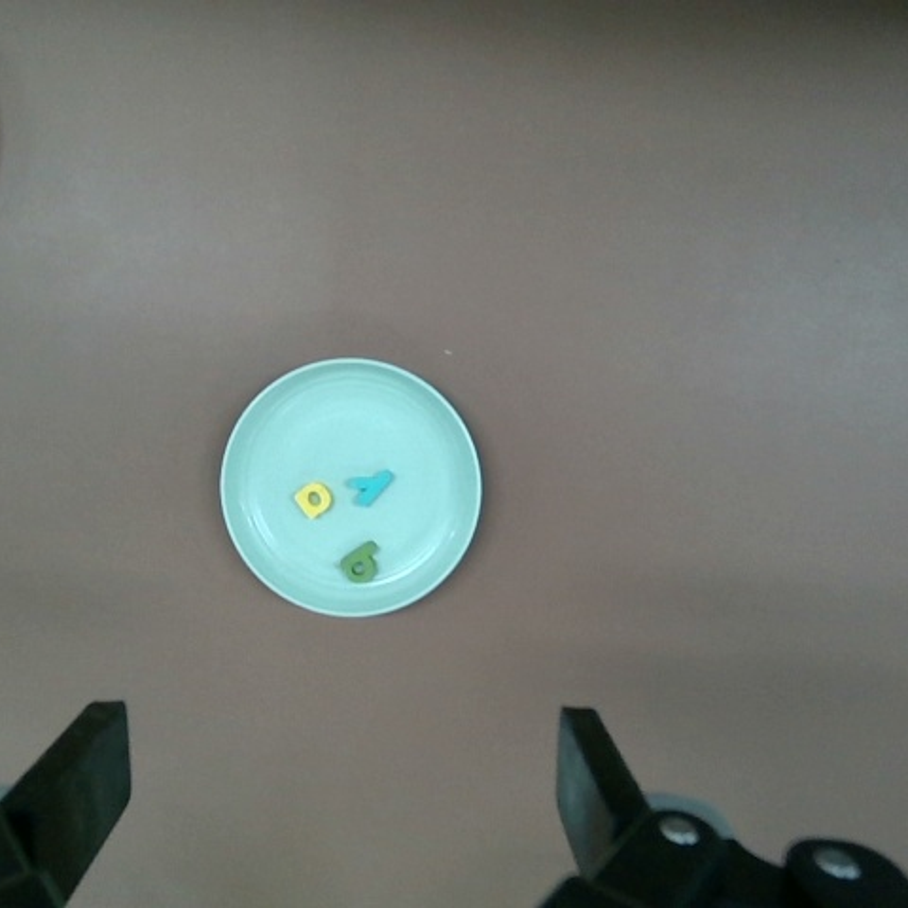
Q: Can you tell me the distance from the gripper's fingers to the green plate at (271, 407)?
(A) 11.5 inches
(B) 8.0 inches
(C) 16.5 inches
A: (C)
